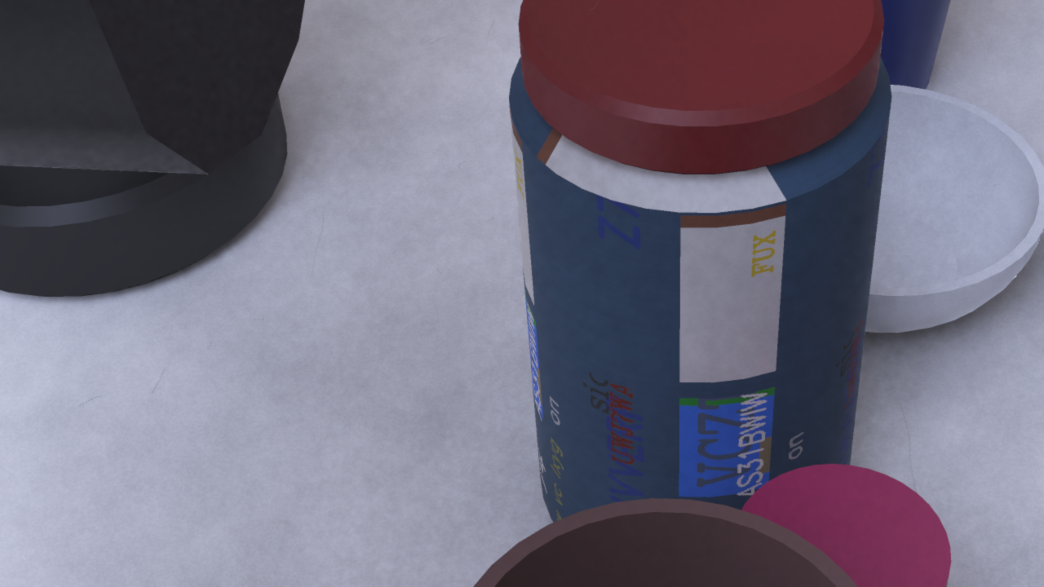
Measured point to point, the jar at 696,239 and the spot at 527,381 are fifteen centimetres apart.
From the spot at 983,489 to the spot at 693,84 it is seventeen centimetres.
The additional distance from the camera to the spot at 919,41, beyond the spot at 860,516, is seventeen centimetres.
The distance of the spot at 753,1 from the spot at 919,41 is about twenty centimetres.
